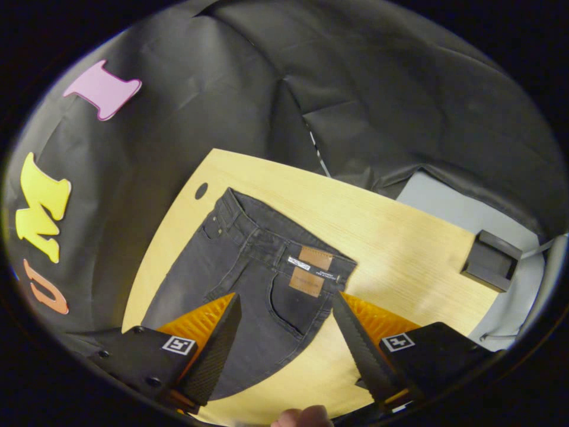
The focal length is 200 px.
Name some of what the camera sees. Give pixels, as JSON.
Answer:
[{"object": "dark box", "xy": [491, 261]}]

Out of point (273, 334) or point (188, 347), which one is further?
point (273, 334)

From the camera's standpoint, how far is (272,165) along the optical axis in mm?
359

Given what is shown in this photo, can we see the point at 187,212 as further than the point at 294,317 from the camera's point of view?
Yes

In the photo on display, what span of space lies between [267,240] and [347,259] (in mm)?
115

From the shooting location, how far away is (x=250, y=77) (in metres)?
0.466

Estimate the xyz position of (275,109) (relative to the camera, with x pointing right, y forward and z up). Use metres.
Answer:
(-0.033, 0.588, 0.424)

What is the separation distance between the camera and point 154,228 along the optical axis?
0.527m

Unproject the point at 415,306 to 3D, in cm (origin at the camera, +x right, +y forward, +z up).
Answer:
(13.6, 14.0, -10.8)

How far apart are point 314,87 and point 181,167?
1.853 feet

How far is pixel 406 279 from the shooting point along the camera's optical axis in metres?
0.160

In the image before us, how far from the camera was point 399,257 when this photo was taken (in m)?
0.176

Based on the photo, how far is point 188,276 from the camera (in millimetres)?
331

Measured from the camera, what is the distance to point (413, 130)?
600mm

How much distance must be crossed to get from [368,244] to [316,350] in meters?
0.158

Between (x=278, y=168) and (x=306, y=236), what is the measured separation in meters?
0.170

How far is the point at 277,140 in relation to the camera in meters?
0.673

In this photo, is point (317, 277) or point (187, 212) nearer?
point (317, 277)
